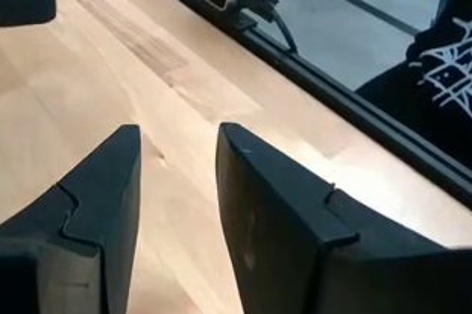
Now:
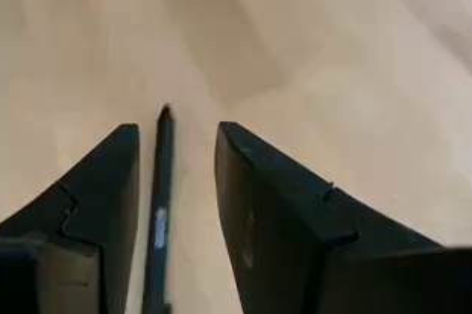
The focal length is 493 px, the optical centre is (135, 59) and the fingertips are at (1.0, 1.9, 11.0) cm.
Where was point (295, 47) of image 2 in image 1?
[31, 62]
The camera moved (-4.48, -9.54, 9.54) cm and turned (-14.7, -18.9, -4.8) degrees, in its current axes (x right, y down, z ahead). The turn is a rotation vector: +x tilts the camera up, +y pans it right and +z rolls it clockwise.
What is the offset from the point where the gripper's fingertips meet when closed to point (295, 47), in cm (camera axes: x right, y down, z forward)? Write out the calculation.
In image 1: (31, 62)
Lens distortion: small
Corrected for the turn = (31, 62) rotated by (14.7, 18.9, 4.8) degrees = (201, -69)
Shift in y = -69 − 47 = -116 px
Pixels from centre = -69 − 59 = -128 px
Depth = (focal length × move down − pixels from centre × move ahead) ÷ shift = (493 × (-9.54) − (-128) × 9.54) ÷ (-116) = (-4703.22 − (-1221.12)) ÷ (-116) = -3482.1 ÷ (-116) = 30.0 cm
Right of the camera = (x − centre x) × depth ÷ focal length = (295 − 135) × 30.0 ÷ 493 = 9.7 cm
Down from the camera = (y − centre y) × depth ÷ focal length = (47 − 59) × 30.0 ÷ 493 = -0.7 cm
From the fingertips = (right, down, depth) − fingertips = (9.7, -0.7, 30.0) − (1.0, 1.9, 11.0) = (8.7, -2.6, 19.0) cm
Is that point where the fingertips would close? no
